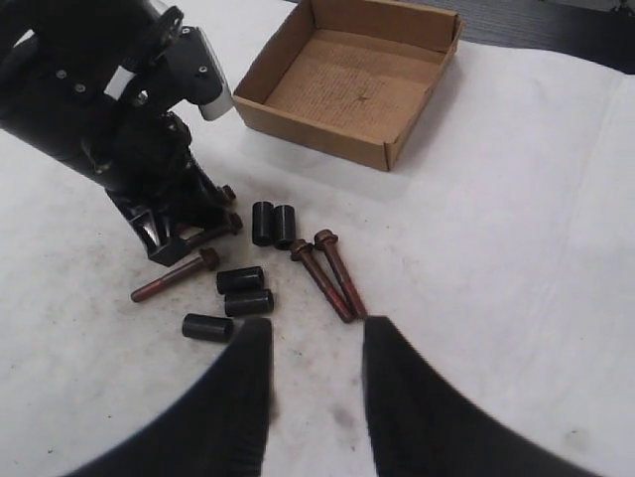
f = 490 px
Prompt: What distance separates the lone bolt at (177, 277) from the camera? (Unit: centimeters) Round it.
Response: ~39 cm

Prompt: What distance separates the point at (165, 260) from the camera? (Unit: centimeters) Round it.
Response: ~32 cm

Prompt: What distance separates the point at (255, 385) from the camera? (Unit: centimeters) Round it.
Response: ~9 cm

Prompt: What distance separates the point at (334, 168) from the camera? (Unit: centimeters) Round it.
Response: ~42 cm

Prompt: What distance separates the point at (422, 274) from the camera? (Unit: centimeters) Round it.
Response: ~36 cm

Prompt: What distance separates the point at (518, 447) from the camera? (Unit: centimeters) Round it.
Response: ~7 cm

